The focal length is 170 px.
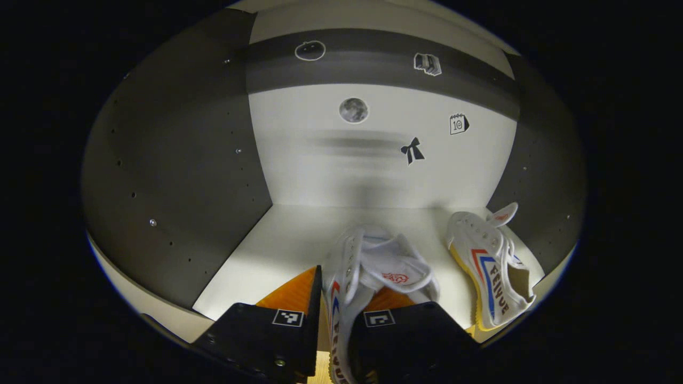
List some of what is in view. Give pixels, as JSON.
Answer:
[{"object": "grey-and-white shoe cabinet", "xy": [373, 170]}, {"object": "white cabinet shelf", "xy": [277, 245]}]

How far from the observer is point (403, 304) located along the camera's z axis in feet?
0.229
